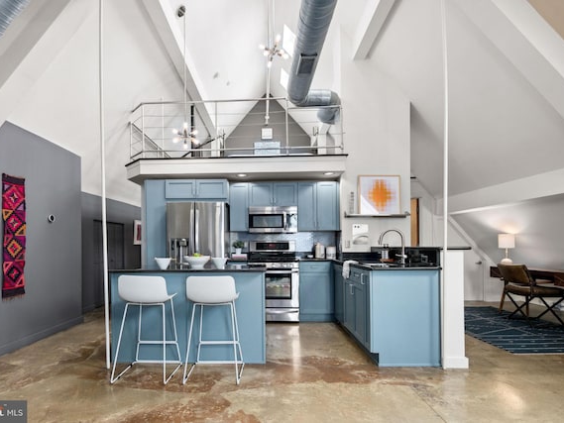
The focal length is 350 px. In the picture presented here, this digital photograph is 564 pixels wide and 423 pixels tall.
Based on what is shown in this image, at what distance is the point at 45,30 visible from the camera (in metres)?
3.18

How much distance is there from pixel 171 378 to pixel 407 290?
2380mm

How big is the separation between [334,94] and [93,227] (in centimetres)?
490

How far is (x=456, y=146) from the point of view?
5384 mm

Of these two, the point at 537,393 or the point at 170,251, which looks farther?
the point at 170,251

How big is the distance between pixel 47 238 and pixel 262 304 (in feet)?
10.6

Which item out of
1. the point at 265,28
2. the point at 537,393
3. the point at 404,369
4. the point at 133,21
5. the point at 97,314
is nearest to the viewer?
the point at 537,393

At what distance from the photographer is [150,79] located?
580 centimetres

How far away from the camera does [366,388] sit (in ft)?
9.49

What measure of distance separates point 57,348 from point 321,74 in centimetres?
681

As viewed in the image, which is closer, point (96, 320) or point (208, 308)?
point (208, 308)

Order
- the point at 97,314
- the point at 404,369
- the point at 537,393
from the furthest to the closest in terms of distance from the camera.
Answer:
the point at 97,314 > the point at 404,369 > the point at 537,393

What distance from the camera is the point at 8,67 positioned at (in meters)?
3.22

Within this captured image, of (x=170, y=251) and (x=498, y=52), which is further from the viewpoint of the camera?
(x=170, y=251)

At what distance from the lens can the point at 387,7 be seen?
4629 mm

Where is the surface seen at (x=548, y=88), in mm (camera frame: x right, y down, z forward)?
(2674, -1234, 3526)

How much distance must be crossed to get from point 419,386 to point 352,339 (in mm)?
1425

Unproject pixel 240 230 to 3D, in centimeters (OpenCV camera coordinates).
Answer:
(-71, 32, 590)

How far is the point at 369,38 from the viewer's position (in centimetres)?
523

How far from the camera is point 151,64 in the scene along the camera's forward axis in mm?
5601

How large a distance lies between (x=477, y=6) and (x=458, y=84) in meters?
1.13

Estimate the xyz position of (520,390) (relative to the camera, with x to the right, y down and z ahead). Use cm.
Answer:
(196, 147, 288)

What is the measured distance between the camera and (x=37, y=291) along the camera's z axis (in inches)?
173
